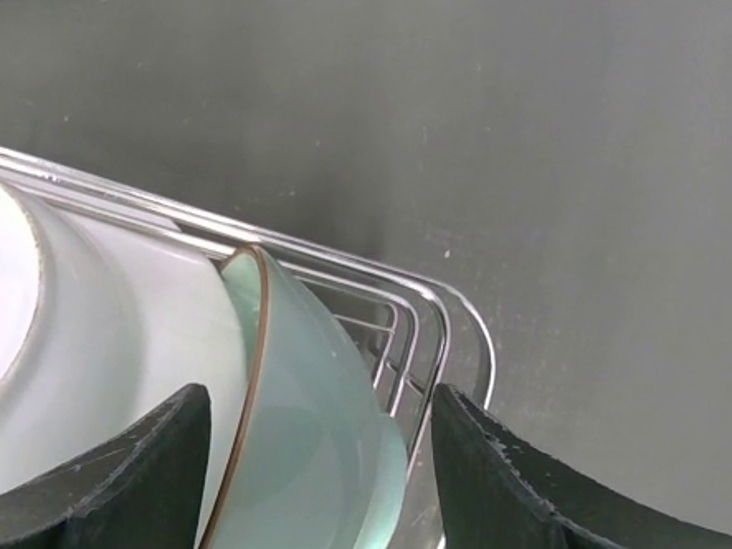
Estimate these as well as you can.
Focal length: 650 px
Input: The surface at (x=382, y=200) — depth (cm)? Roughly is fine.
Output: 26 cm
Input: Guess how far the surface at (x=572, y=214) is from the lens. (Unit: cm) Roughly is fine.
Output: 27 cm
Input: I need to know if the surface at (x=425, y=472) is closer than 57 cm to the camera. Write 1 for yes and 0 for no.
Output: 1
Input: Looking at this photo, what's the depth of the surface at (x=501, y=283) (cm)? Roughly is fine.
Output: 27 cm
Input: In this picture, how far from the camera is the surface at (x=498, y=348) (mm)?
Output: 268 mm
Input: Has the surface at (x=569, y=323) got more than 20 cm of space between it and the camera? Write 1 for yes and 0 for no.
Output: 1
